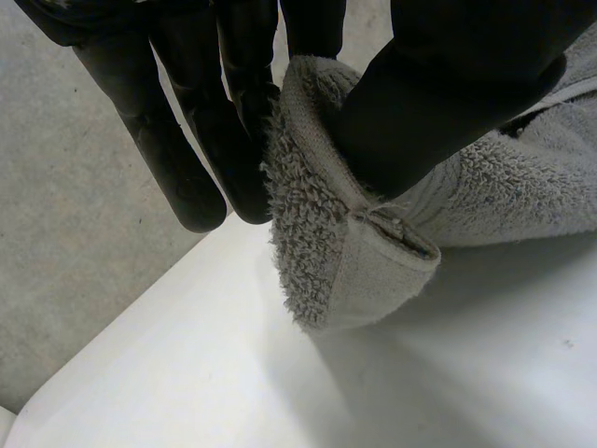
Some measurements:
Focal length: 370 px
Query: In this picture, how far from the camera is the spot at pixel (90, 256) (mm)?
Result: 620 mm
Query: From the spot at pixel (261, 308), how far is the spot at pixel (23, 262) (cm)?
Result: 45.9 cm
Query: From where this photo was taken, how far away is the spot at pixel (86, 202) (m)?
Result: 0.605 m
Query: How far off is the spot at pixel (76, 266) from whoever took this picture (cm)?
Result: 61.4 cm
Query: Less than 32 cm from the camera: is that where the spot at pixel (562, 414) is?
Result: yes
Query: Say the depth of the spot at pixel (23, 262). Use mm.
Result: 581 mm
